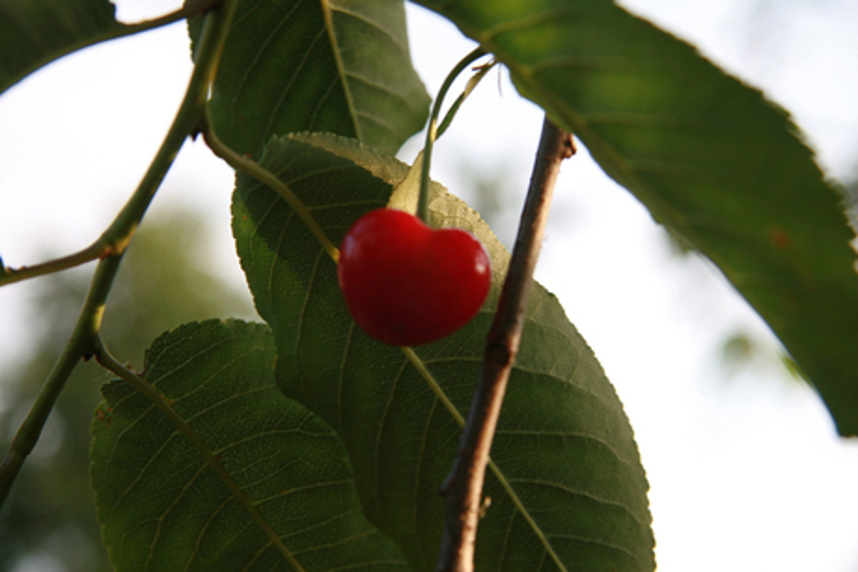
Side to side, the width of the red cherry is about 19 mm.
The distance from the camera to the red cherry is 127 mm.
